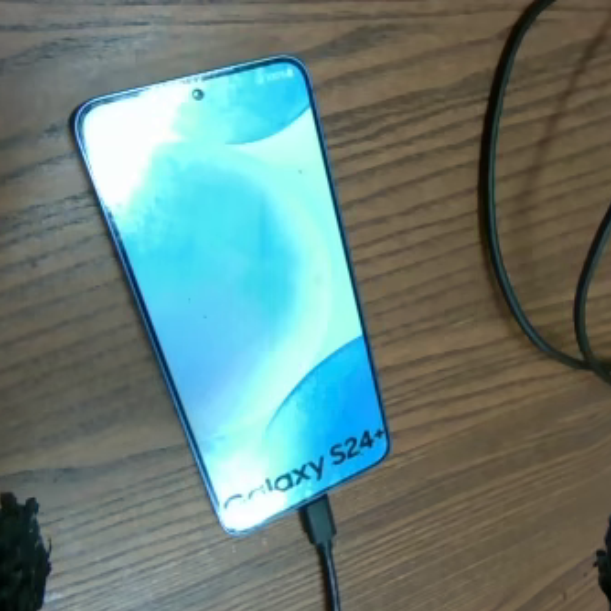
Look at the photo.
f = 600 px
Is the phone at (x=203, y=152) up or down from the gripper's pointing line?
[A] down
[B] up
B
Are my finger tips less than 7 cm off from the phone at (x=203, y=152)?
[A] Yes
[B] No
B
